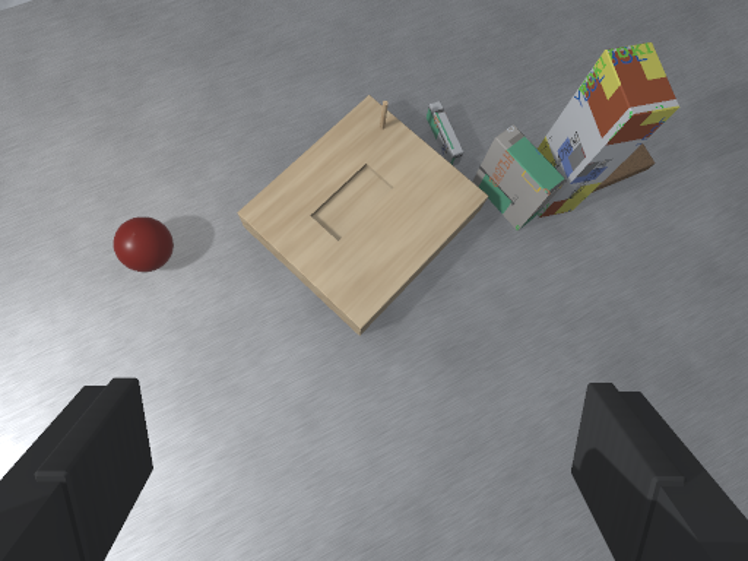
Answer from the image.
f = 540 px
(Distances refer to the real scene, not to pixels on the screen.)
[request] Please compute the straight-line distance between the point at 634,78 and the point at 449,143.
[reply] 6.4 inches
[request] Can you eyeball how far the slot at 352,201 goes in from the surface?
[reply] 0.2 inches
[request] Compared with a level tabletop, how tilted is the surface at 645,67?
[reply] 0°
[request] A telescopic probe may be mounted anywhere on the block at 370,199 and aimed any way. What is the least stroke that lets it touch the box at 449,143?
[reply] 0.5 inches
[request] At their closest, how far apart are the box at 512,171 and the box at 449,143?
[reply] 0.8 inches
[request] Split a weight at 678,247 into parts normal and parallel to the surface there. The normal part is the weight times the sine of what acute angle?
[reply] 90°
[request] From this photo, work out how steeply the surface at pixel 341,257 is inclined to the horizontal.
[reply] 0°
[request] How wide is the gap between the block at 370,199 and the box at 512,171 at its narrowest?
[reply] 0.5 inches
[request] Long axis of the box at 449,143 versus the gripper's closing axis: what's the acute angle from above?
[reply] 68°
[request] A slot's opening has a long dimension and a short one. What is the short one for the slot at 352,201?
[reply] 1.2 inches
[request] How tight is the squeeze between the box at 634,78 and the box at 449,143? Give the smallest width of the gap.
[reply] 2.2 inches
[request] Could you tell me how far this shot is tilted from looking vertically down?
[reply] 16°
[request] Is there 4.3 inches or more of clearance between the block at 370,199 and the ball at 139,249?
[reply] No
